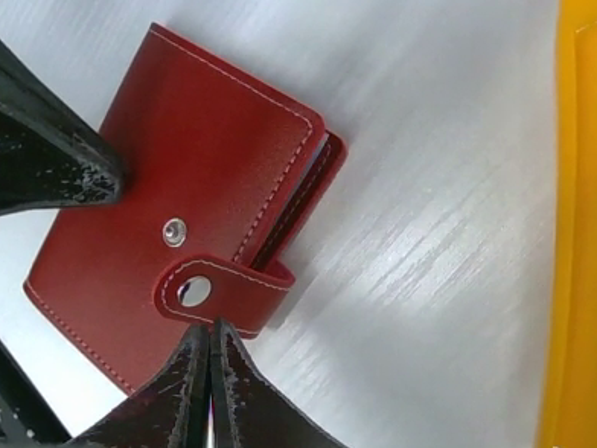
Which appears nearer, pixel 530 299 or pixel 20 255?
pixel 530 299

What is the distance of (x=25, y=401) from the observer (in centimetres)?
22.3

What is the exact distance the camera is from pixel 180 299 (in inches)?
6.07

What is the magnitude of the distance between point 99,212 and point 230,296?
6.0 cm

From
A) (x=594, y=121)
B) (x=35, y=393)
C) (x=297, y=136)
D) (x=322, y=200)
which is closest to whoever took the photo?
(x=594, y=121)

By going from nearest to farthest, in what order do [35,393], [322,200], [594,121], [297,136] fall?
[594,121]
[297,136]
[322,200]
[35,393]

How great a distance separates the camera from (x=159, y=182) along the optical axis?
181mm

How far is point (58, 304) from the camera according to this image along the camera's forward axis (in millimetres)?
196

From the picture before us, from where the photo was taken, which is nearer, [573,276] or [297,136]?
[573,276]

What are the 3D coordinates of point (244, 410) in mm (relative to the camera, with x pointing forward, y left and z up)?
(89, 8, -28)

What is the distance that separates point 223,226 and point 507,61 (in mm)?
88

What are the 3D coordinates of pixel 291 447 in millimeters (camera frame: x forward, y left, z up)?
(75, 1, -29)

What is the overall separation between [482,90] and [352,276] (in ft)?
0.20

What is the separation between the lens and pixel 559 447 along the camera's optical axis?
5.12 inches

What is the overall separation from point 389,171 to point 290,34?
0.178ft

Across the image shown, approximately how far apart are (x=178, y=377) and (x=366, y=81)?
0.11 meters

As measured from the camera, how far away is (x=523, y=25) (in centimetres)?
16.7

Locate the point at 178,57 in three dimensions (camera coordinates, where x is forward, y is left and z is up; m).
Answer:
(0.184, 0.037, 0.051)

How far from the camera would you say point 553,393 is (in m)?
0.13

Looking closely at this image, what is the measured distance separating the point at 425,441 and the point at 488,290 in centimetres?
4.6

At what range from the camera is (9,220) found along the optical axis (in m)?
0.23

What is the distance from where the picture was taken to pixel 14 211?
168 millimetres

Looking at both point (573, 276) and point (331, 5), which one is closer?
point (573, 276)
